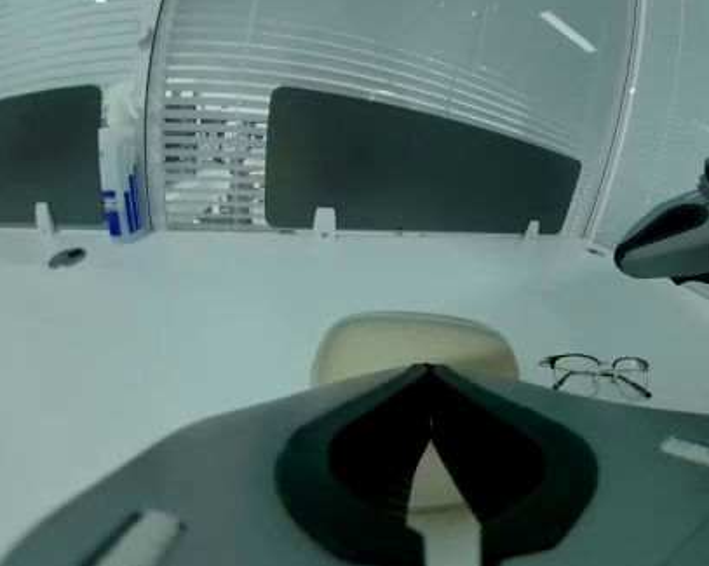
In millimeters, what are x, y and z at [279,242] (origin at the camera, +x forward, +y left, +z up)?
(477, 135, 69)

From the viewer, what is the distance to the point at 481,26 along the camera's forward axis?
0.344 m

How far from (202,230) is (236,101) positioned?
0.786 ft

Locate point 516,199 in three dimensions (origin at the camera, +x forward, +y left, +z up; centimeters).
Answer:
(54.2, -39.7, 20.4)

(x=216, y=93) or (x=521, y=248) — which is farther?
(x=521, y=248)

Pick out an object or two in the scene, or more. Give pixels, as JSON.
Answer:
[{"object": "case", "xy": [410, 343]}]

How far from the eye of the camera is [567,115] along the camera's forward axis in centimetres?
46.4

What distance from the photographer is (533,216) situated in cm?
58.4

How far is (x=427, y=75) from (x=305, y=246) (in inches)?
16.06

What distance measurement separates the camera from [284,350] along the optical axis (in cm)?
26.8

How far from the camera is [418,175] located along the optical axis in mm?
473

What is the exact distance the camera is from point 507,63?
15.29 inches

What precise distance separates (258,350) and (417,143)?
16.65 inches

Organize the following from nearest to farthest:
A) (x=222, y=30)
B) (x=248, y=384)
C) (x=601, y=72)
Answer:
(x=248, y=384) < (x=222, y=30) < (x=601, y=72)

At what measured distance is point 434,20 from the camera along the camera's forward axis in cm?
33.9

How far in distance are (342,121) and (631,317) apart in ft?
2.073

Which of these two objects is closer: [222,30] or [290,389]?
[290,389]

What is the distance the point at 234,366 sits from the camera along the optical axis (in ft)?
0.805
